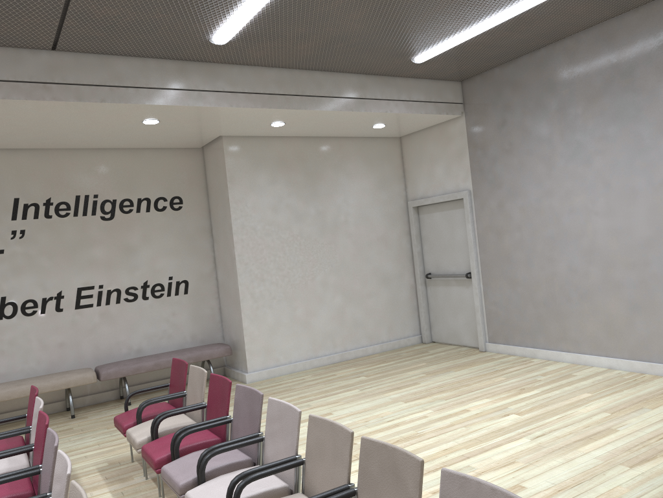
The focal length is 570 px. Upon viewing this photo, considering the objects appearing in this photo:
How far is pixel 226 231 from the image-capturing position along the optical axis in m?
8.35

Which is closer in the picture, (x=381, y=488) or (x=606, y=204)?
(x=381, y=488)

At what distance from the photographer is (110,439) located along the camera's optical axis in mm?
6149

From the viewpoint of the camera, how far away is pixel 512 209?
25.9ft

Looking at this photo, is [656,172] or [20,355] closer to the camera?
[656,172]

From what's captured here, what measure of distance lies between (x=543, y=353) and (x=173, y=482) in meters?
5.55

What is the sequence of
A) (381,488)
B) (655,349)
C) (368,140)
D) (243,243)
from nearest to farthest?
1. (381,488)
2. (655,349)
3. (243,243)
4. (368,140)

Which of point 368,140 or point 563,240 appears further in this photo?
point 368,140

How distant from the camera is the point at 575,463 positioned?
428 centimetres

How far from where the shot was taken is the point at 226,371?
8.74 metres

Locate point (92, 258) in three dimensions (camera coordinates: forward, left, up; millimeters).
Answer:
(7961, 3317, -123)

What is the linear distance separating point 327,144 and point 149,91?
3.46 meters

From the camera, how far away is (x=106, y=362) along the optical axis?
7994mm

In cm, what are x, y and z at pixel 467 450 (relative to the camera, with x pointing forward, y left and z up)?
(478, -113, -167)

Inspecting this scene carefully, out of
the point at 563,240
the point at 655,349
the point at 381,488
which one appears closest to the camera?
the point at 381,488

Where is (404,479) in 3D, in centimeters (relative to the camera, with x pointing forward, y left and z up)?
(248, -31, -99)

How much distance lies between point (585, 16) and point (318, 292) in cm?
505

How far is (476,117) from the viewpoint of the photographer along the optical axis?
827cm

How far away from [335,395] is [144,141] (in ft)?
14.0

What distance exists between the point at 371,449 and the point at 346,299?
637 centimetres

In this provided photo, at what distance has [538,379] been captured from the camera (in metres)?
6.72

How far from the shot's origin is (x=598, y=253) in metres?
6.84

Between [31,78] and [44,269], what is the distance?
3.01 metres
